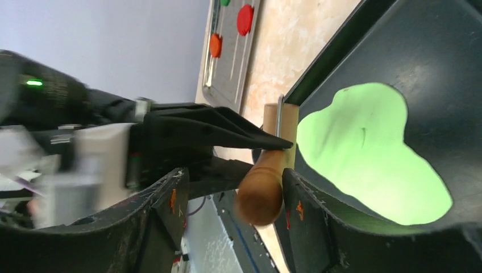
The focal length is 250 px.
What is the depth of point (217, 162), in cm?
22.8
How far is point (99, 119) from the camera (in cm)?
20.9
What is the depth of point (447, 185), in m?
0.201
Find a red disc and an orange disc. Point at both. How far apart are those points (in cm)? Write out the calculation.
Red disc: at (245, 17), depth: about 48.6 cm
Orange disc: at (215, 44), depth: about 63.9 cm
Gap across the image: about 7.7 cm
Depth gap = 63.9 - 48.6 = 15.3 cm
Total distance = sqrt(gap across the image^2 + depth gap^2) = sqrt(7.7^2 + 15.3^2) = 17.1 cm
